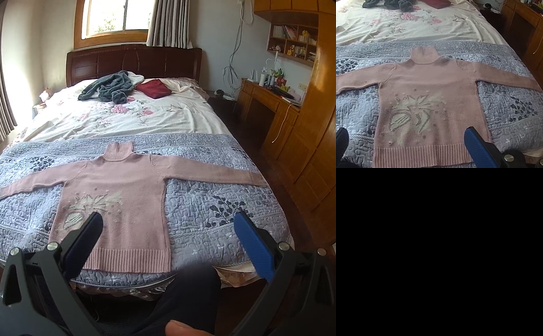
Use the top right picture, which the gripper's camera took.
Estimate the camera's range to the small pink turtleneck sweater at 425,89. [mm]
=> approx. 641 millimetres
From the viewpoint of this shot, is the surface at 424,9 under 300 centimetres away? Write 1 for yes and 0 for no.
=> 1
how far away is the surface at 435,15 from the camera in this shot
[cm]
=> approx. 124.6 centimetres
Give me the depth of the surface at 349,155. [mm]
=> approx. 359 millimetres
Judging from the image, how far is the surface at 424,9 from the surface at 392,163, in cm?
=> approx. 134.7 centimetres
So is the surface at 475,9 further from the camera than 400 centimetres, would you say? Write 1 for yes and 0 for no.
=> 0
